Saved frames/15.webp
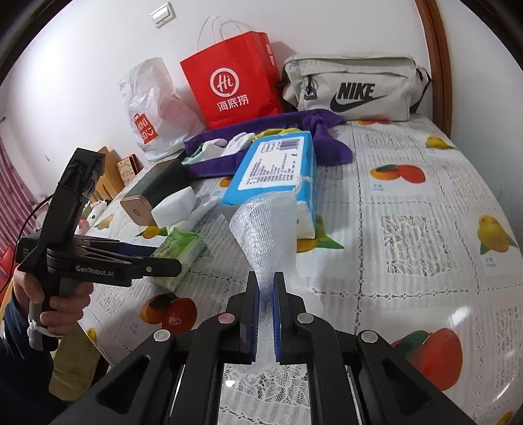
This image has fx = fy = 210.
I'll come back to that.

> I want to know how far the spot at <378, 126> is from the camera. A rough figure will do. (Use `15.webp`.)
The spot at <378, 126> lies at roughly 0.38m from the camera.
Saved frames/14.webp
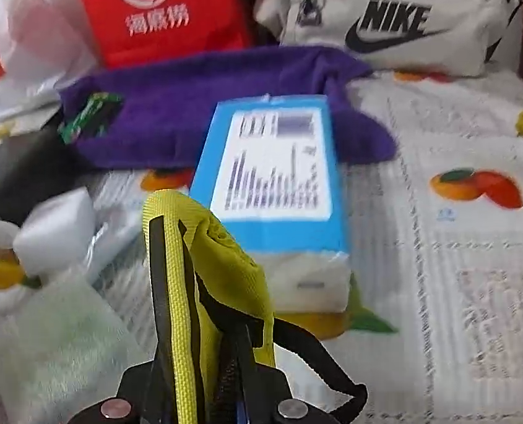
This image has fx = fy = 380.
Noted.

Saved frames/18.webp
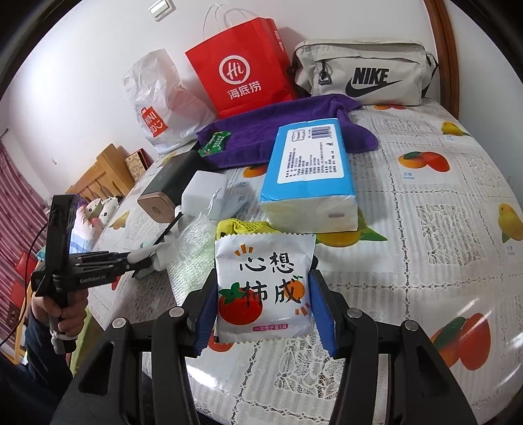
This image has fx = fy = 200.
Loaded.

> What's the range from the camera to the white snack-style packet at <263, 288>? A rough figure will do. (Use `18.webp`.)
By my estimate, the white snack-style packet at <263, 288> is 0.10m from the camera.
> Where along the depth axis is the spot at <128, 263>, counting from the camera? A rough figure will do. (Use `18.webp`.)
From where the picture was taken, the spot at <128, 263> is about 0.21m away.
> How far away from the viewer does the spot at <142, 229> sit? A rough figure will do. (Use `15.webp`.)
Relative to the camera, the spot at <142, 229> sits at a depth of 0.33m.
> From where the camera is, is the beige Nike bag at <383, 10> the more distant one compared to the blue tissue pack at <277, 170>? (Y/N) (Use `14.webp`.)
Y
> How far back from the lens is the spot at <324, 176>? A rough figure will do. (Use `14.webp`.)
The z-distance from the camera to the spot at <324, 176> is 0.21m.
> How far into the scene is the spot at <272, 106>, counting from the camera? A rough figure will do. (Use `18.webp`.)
The spot at <272, 106> sits 0.44m from the camera.
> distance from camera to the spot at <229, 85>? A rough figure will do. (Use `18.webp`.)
Relative to the camera, the spot at <229, 85> sits at a depth of 0.44m.
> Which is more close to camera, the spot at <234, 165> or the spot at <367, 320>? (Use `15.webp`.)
Of the spot at <234, 165> and the spot at <367, 320>, the one in front from the camera's view is the spot at <367, 320>.
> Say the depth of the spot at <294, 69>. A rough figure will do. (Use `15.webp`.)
The camera is separated from the spot at <294, 69> by 0.42m.
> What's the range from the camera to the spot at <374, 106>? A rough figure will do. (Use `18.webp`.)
Relative to the camera, the spot at <374, 106> sits at a depth of 0.36m.
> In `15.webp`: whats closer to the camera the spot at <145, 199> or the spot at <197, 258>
Depth-wise, of the spot at <145, 199> and the spot at <197, 258>, the nearer is the spot at <197, 258>.
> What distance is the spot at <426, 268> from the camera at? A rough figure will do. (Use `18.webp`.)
Relative to the camera, the spot at <426, 268> sits at a depth of 0.14m.
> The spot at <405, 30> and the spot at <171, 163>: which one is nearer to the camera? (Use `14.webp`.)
For the spot at <405, 30> versus the spot at <171, 163>, closer to the camera is the spot at <171, 163>.
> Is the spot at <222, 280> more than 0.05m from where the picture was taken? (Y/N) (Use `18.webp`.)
Y
